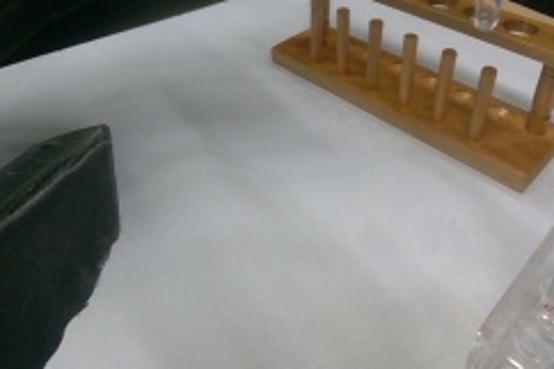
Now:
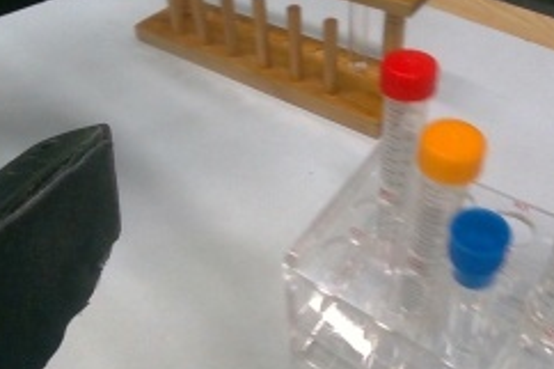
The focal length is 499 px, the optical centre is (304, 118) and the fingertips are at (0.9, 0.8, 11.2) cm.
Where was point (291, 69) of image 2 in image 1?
[434, 112]
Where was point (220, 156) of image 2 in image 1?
[359, 192]
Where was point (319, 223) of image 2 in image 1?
[510, 295]
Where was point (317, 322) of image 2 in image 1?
out of view
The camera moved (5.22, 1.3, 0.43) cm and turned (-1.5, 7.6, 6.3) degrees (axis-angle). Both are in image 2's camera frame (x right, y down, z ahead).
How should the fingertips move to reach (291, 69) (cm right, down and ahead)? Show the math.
In image 1: (434, 112)
Lens distortion: small
Without the rotation = (434, 112) rotated by (1.5, -7.6, -6.3) degrees = (363, 89)
Disparity in x = 363 - 291 = 72 px
Pixels from centre = 363 - 304 = 59 px
Depth = (focal length · move right - pixels from centre · move ahead) / disparity = (499 · 5.22 - 59 · 0.43) / 72 = (2604.78 - 25.37) / 72 = 2579.41 / 72 = 35.8 cm
Right of the camera = (x - centre x) · depth / focal length = (291 - 304) · 35.8 / 499 = -0.9 cm
Down from the camera = (y - centre y) · depth / focal length = (69 - 118) · 35.8 / 499 = -3.5 cm
Offset = (right, down, depth) - fingertips = (-0.9, -3.5, 35.8) - (0.9, 0.8, 11.2) = (-1.8, -4.3, 24.6) cm
Between the fingers? no
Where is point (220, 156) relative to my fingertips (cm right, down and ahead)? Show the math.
In image 1: (359, 192)
Lens distortion: small
Without the rotation = (359, 192) rotated by (1.5, -7.6, -6.3) degrees = (300, 175)
Disparity in x = 300 - 220 = 80 px
Pixels from centre = 300 - 304 = -4 px
Depth = (focal length · move right - pixels from centre · move ahead) / disparity = (499 · 5.22 - (-4) · 0.43) / 80 = (2604.78 - (-1.72)) / 80 = 2606.5 / 80 = 32.6 cm
Right of the camera = (x - centre x) · depth / focal length = (220 - 304) · 32.6 / 499 = -5.5 cm
Down from the camera = (y - centre y) · depth / focal length = (156 - 118) · 32.6 / 499 = 2.5 cm
Offset = (right, down, depth) - fingertips = (-5.5, 2.5, 32.6) - (0.9, 0.8, 11.2) = (-6.4, 1.7, 21.4) cm
Between the fingers? no
